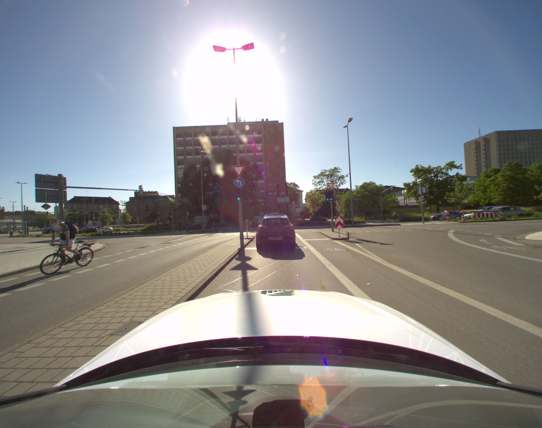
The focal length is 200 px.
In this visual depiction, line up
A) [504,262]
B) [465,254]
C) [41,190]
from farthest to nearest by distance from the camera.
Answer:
[41,190]
[465,254]
[504,262]

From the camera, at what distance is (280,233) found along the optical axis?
8.62 metres

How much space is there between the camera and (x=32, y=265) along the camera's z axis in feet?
25.0

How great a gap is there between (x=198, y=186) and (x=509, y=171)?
2797 inches

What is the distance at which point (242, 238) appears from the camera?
12458mm

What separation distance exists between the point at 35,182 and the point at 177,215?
50.7m

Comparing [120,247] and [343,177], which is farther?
[343,177]

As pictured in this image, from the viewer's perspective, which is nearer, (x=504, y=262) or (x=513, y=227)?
(x=504, y=262)

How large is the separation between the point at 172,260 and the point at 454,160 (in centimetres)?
5591

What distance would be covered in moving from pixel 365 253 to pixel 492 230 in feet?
36.3

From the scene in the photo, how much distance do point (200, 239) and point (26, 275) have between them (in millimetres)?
8832

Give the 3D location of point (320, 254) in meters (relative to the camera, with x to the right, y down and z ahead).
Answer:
(1.69, 1.53, 7.46)

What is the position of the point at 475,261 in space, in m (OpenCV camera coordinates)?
(6.08, 1.45, 6.13)

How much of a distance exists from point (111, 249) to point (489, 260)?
59.3 ft

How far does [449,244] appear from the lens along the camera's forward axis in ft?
30.0

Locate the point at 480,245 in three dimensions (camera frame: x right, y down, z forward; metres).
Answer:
(8.79, 1.39, 8.68)

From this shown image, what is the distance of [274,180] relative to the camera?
258 ft

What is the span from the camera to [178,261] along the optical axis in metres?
7.02

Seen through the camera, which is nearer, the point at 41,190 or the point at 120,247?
the point at 120,247

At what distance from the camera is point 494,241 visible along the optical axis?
9.53 m

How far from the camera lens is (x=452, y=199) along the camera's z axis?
35.7 m

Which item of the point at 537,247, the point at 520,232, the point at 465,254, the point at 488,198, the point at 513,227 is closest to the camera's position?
the point at 465,254

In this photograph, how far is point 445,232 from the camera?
12.8 m
